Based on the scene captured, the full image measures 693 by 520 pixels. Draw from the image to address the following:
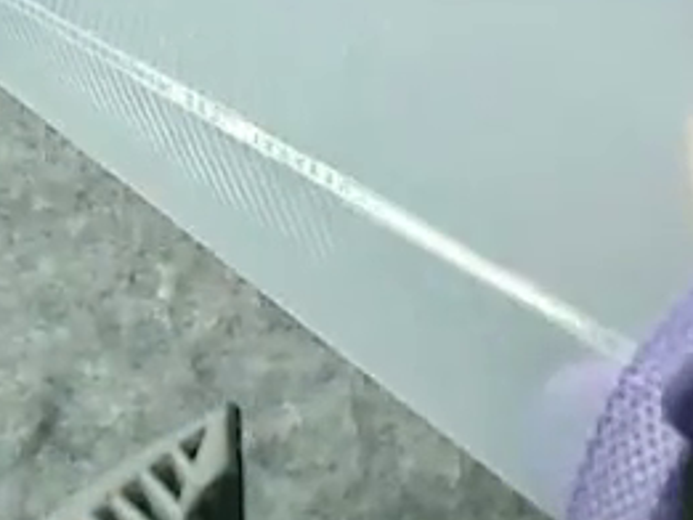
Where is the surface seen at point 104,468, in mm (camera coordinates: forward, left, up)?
(212, 43, -37)

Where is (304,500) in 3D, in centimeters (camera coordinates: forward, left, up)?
(20.8, 0.7, -4.2)

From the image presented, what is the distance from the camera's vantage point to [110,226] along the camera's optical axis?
24.0 centimetres

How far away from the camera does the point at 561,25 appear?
226mm

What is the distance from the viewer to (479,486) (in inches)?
8.19

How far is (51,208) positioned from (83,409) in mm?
47

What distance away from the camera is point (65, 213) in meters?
0.242

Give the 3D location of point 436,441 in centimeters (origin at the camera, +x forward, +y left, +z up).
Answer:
(21.3, -1.6, -3.2)

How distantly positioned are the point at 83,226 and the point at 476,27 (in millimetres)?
87

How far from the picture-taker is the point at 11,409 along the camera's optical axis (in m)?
0.219

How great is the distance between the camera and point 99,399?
0.720ft

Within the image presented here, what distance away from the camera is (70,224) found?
24.1 cm

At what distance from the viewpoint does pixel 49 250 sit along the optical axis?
238mm

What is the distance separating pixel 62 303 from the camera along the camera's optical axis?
0.231 metres
